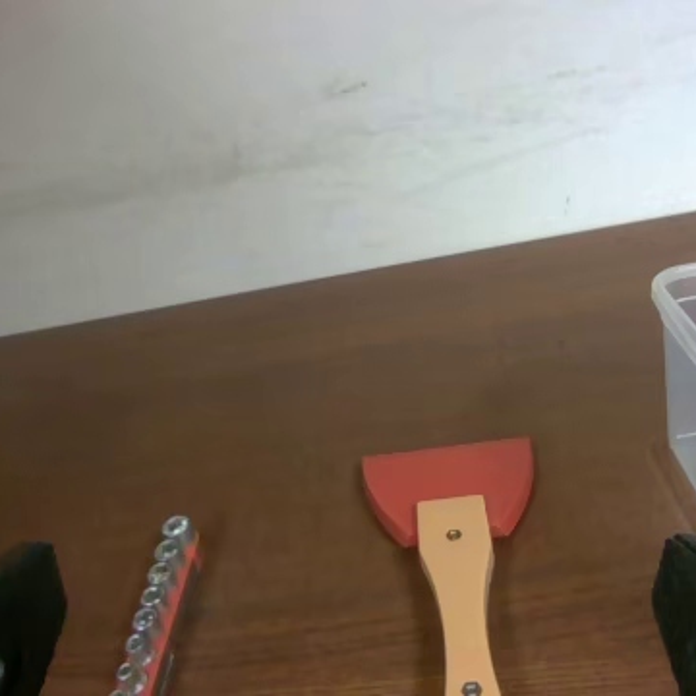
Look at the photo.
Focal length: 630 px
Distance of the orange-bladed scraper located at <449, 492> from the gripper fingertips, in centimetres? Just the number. 24.3
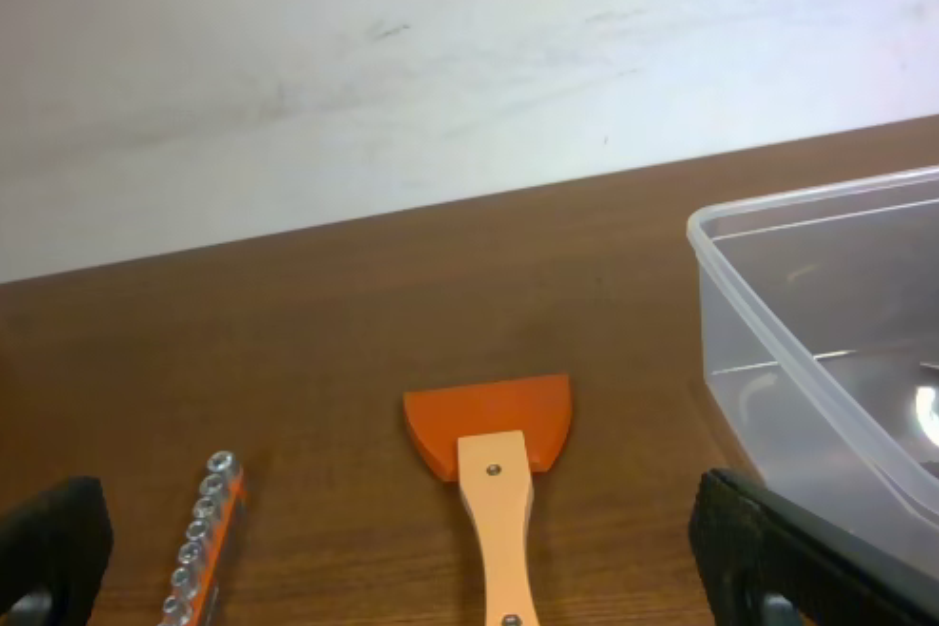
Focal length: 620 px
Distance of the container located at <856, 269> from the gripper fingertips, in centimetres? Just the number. 31.0
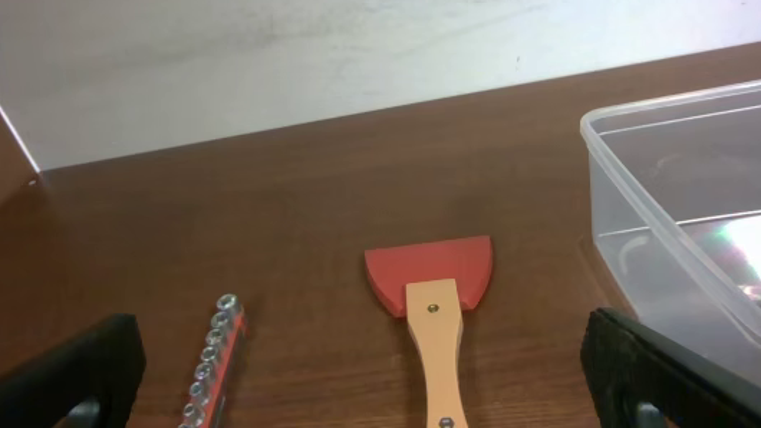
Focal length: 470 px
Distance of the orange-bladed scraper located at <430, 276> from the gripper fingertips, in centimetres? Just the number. 24.3
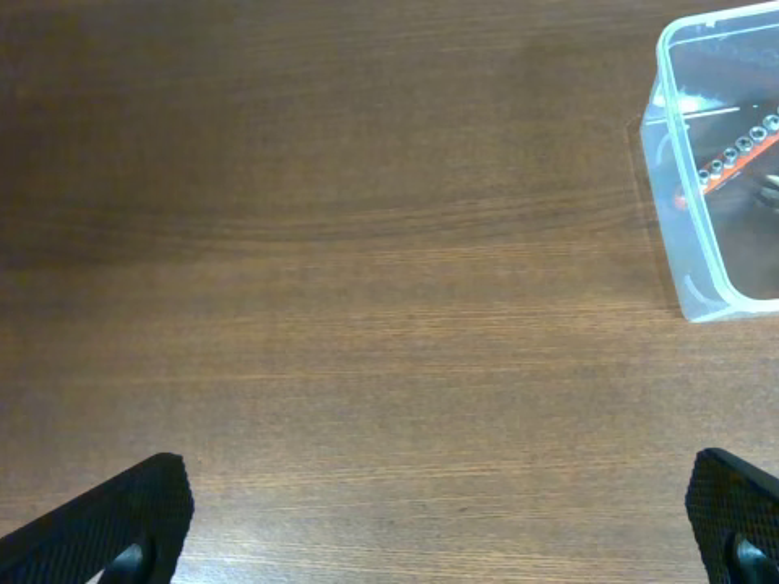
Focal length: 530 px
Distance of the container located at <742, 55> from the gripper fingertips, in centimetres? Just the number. 37.4
